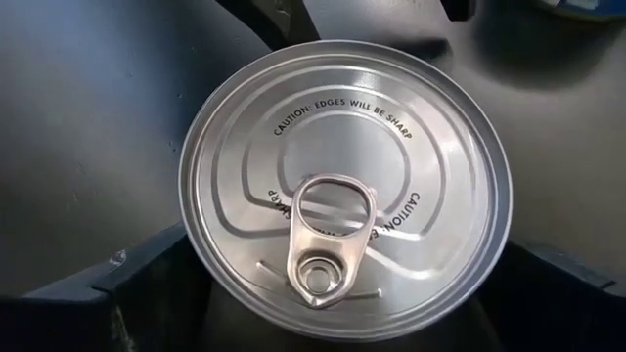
the lid located at (344, 186) depth estimate = 8.8 centimeters
the surface at (65, 35) camera distance = 12.4 centimeters
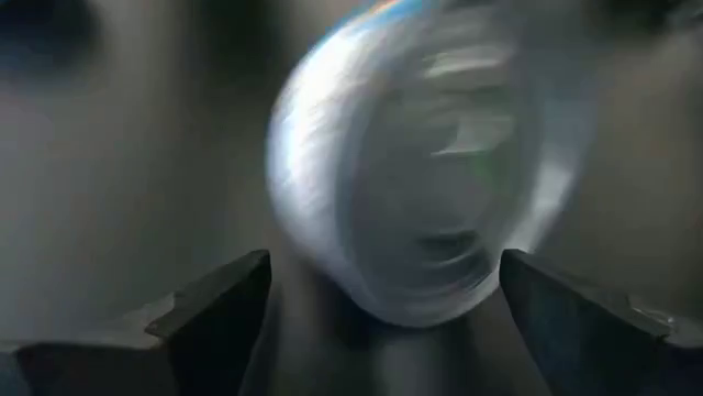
the surface at (237, 266) depth estimate = 9.1 centimeters
the surface at (304, 290) camera distance = 12.7 centimeters
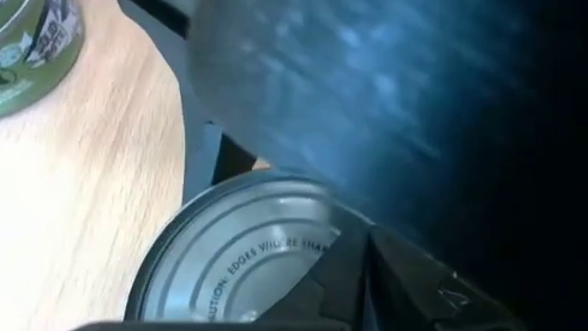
the silver lid located at (238, 258) depth estimate = 11.6 centimeters
the surface at (105, 204) camera distance = 15.4 centimeters
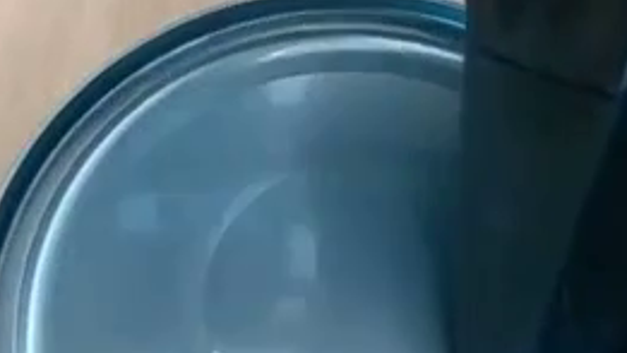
the surface at (260, 46) depth estimate = 9.1 centimeters
the surface at (46, 301) camera distance = 8.0 centimeters
